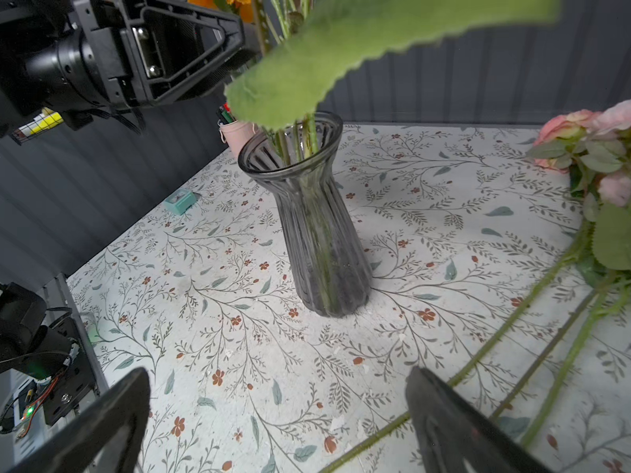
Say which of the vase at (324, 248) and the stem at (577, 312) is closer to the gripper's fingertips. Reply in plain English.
Should be the vase.
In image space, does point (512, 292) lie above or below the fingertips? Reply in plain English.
In the image, point (512, 292) is above the fingertips.
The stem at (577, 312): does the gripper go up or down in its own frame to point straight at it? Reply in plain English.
Move down.
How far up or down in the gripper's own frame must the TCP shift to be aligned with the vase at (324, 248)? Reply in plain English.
It's 5.1 cm down.
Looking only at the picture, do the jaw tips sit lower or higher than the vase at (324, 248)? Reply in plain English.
In the picture, the jaw tips appear lower than the vase at (324, 248).
